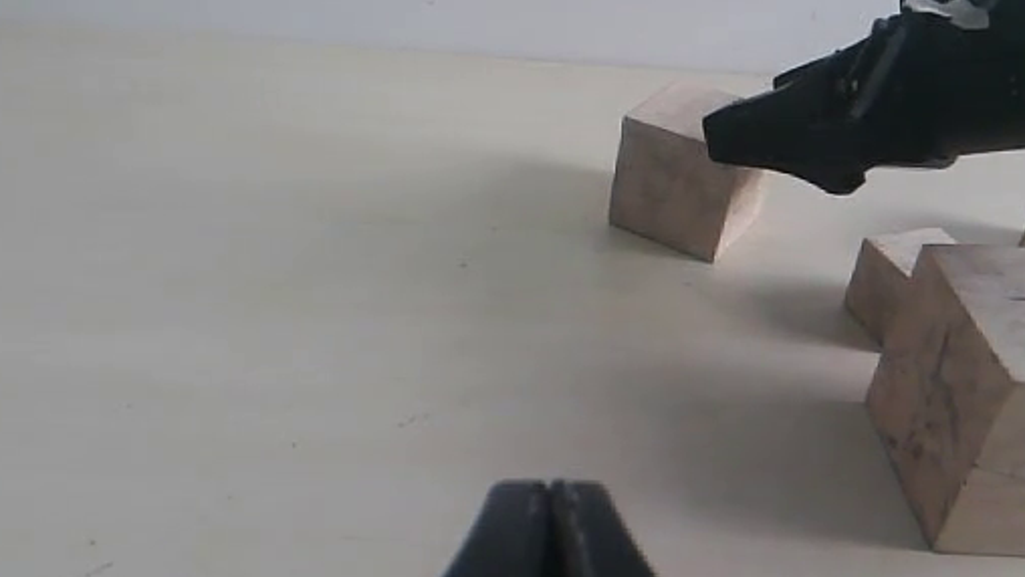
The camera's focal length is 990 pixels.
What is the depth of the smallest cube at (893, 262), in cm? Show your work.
Real size ≈ 4.6 cm
Endpoints: (854, 318), (916, 231)
Size in the image = √((916 − 854)² + (318 − 231)²) = 107 px
Depth = focal length × real size ÷ size in the image = 990 × 4.6 ÷ 107 = 42.6 cm
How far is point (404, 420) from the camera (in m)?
0.374
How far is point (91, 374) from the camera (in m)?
0.385
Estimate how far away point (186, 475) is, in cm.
34.6
